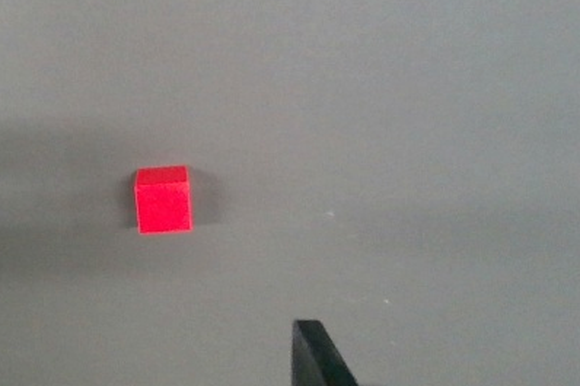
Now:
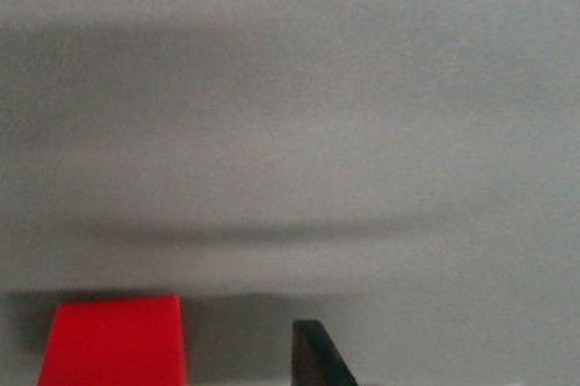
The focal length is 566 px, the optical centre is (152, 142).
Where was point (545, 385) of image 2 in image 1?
[340, 213]
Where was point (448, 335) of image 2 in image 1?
[295, 187]
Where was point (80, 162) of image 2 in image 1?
[144, 106]
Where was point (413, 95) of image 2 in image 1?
[269, 82]
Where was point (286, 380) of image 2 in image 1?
[227, 207]
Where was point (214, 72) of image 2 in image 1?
[195, 72]
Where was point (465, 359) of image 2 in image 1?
[303, 199]
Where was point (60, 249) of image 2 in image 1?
[134, 143]
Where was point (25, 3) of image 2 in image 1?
[128, 47]
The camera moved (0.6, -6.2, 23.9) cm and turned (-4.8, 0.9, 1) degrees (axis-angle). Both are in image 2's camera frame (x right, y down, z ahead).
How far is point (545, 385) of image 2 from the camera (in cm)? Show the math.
Same point in image 1: (340, 213)
Lens distortion: small
Without the rotation = (340, 213) rotated by (4.8, -0.9, -1) degrees = (330, 162)
Disparity in y = 162 - 385 = -223 px
Pixels from centre = 162 - 142 = 20 px
Depth = (focal length · move down - pixels from centre · move ahead) / disparity = (566 · (-6.2) - 20 · 23.9) / (-223) = (-3509.2 - 478) / (-223) = -3987.2 / (-223) = 17.9 cm
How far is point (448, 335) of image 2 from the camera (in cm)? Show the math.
Same point in image 1: (295, 187)
Lens distortion: small
Without the rotation = (295, 187) rotated by (4.8, -0.9, -1) degrees = (286, 137)
Disparity in y = 137 - 335 = -198 px
Pixels from centre = 137 - 142 = -5 px
Depth = (focal length · move down - pixels from centre · move ahead) / disparity = (566 · (-6.2) - (-5) · 23.9) / (-198) = (-3509.2 - (-119.5)) / (-198) = -3389.7 / (-198) = 17.1 cm
